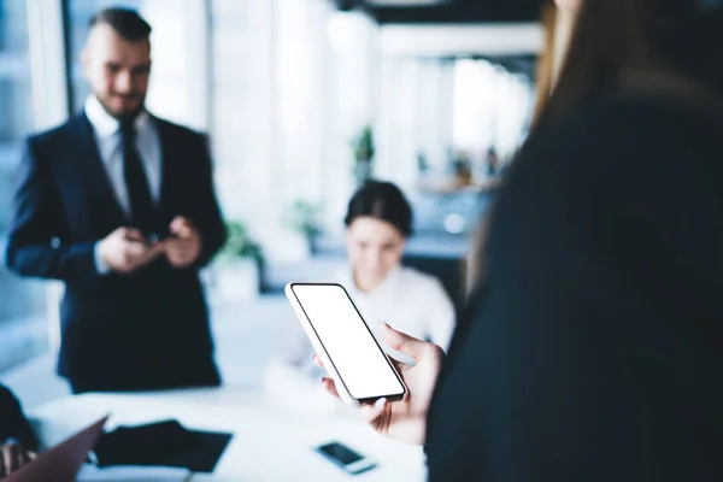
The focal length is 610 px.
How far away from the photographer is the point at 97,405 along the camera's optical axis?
5.24 ft

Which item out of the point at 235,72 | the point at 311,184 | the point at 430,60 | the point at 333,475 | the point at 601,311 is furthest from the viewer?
the point at 430,60

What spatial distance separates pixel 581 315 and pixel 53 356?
393 cm

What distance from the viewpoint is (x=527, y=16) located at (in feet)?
36.2

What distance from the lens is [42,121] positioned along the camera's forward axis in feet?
11.2

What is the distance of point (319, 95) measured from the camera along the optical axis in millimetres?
7969

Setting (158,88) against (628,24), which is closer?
(628,24)

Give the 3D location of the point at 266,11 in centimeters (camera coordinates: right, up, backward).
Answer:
(-99, 240, -636)

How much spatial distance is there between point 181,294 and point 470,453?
1.63 metres

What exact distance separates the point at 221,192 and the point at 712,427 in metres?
5.62

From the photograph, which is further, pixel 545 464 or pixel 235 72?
pixel 235 72

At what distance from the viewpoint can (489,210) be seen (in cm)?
45

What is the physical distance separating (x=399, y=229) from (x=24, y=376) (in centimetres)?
244

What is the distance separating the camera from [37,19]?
3293 mm

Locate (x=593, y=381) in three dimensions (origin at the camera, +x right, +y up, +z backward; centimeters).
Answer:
(16, -10, -42)

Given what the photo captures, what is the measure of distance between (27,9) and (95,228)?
82.1 inches

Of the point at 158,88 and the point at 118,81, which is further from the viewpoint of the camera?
the point at 158,88

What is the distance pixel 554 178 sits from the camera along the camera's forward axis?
408 mm

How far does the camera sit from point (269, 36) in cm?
635

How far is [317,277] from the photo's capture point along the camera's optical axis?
6.25m

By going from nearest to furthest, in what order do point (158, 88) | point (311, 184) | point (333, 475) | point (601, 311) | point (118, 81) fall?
1. point (601, 311)
2. point (333, 475)
3. point (118, 81)
4. point (158, 88)
5. point (311, 184)

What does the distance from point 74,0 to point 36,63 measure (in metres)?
0.41

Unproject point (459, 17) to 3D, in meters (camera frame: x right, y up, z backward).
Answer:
(1.83, 4.17, -11.32)
